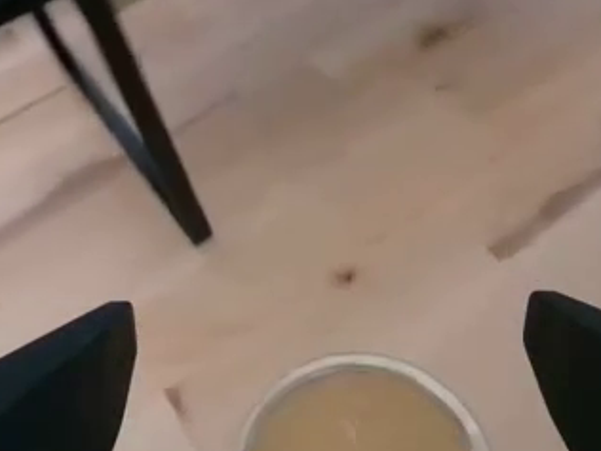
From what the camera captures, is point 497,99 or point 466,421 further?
point 497,99

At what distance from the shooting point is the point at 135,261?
1.015ft

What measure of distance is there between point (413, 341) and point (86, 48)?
11.62 inches

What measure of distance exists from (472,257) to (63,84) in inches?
10.92

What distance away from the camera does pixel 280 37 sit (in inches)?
15.53

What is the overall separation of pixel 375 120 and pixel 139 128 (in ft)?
0.494

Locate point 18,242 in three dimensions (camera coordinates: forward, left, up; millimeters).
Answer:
(325, 153, -9)

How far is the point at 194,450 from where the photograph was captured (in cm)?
25.4

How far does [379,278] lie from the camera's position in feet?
0.951

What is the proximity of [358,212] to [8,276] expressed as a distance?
0.603ft

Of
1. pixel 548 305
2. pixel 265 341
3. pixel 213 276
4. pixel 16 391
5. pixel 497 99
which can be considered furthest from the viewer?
pixel 497 99

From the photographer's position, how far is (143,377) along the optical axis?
10.79 inches

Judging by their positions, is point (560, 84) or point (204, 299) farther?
point (560, 84)

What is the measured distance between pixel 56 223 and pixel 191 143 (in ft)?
0.285

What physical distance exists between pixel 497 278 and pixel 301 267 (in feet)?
0.294

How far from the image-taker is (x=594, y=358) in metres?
0.088

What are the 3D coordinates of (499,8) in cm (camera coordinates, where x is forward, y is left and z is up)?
(38.5, -12.2, 13.4)

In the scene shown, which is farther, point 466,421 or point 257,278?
point 257,278

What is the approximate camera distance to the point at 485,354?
264 mm

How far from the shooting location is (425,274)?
0.288 metres

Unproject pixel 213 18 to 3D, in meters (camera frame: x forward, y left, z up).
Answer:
(0.413, 0.059, 0.140)

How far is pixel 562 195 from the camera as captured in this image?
0.304 m

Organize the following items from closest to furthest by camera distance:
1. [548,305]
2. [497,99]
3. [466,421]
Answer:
[548,305] < [466,421] < [497,99]
